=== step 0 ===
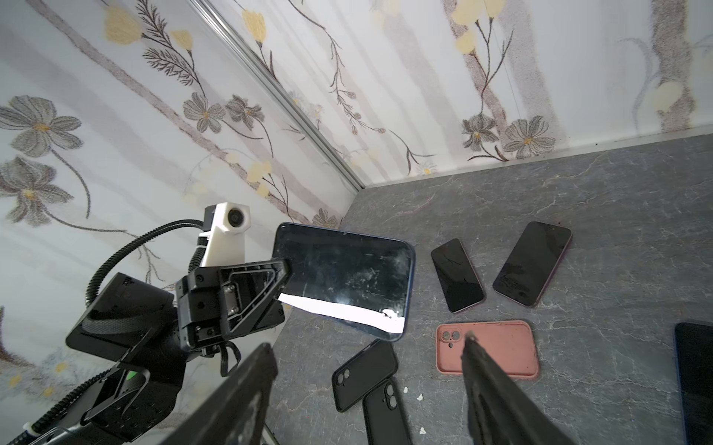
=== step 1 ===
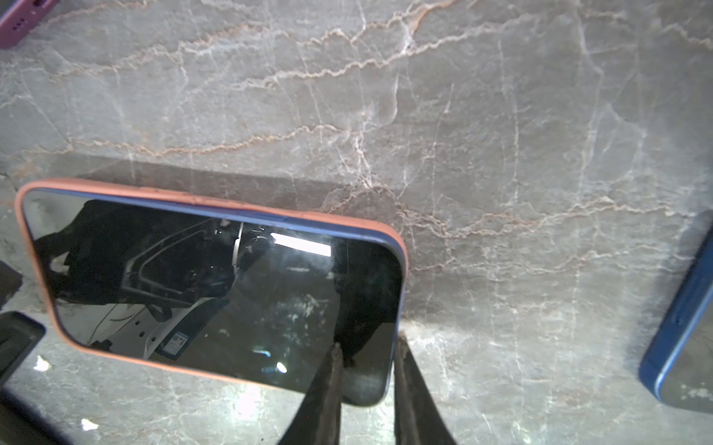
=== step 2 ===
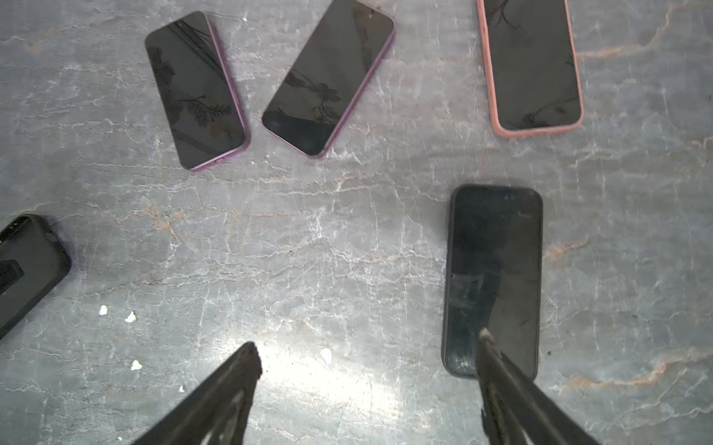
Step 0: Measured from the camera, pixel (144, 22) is 60.2 cm away.
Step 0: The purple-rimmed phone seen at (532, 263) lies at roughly 42.6 cm from the camera.
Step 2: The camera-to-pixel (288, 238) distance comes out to 23.5 cm.
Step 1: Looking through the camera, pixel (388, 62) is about 8.3 cm away.
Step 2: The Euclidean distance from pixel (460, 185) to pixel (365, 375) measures 17.7 cm.
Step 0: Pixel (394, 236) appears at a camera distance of 69.8 cm.
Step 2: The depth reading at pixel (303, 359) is 22.1 cm.
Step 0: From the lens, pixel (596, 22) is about 39.3 cm away.
